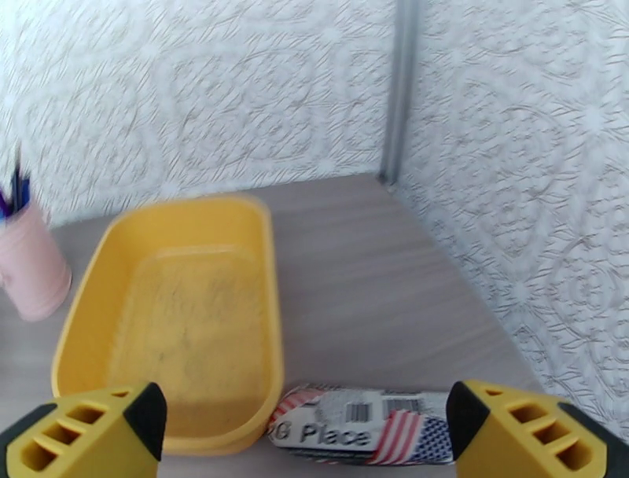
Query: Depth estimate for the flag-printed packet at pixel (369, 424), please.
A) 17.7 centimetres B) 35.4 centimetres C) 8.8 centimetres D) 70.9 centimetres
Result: A)
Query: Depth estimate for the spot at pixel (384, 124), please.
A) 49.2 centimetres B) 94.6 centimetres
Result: A)
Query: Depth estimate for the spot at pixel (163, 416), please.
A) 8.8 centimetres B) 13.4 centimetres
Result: A)
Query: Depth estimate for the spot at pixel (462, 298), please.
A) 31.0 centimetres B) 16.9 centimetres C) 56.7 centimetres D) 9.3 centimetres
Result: A)
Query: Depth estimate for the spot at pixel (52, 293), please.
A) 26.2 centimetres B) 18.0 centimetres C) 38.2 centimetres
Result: A)
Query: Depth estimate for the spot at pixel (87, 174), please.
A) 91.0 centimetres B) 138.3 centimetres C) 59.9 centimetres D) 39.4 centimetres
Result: D)
